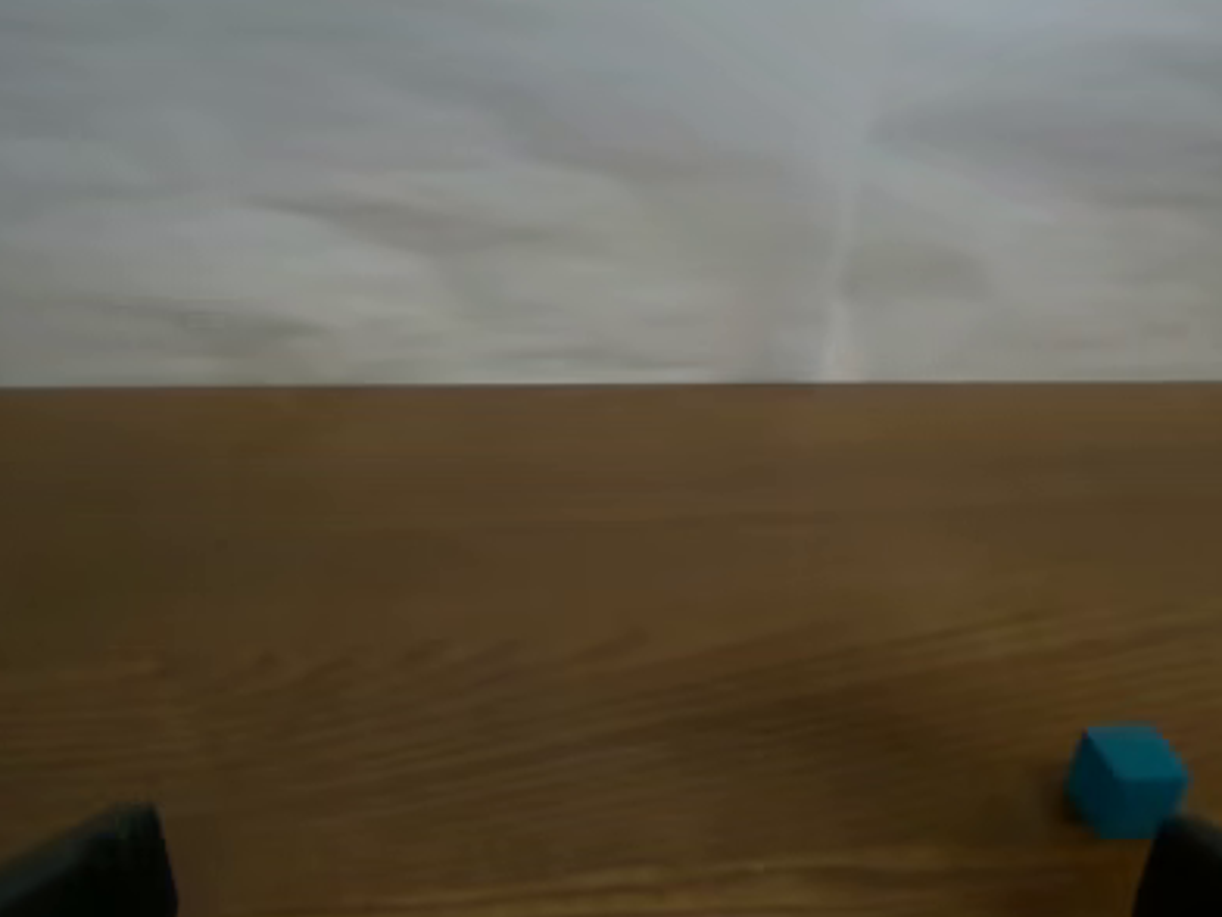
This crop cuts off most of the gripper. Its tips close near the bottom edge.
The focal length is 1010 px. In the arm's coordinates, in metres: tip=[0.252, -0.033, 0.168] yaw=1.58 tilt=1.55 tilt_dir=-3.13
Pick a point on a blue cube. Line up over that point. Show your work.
Blue cube: at (1123, 781)
Where the gripper would land: below the picture
Gap right in the picture ≈ 0.157 m
Gap up in the picture ≈ 0.191 m
Picture right, in the arm's axes = (cos(yaw), sin(yaw)) = (cos(1.58), sin(1.58)) = (-0.009, 1.000)
Picture up, in the arm's axes = (-sin(yaw), cos(yaw)) = (-1.000, -0.009)
Move = gap right * picture right + gap up * picture up = 0.157 * (-0.009, 1.000) + 0.191 * (-1.000, -0.009) = (-0.192, 0.155) m
New position = tip + move = (0.252, -0.033) + (-0.192, 0.155) = (0.060, 0.122) m
Distance to move = sqrt((-0.192)^2 + 0.155^2) = 0.247 m
Lined up before moving (within 0.02 m)? 0.247 >= 0.02, so no
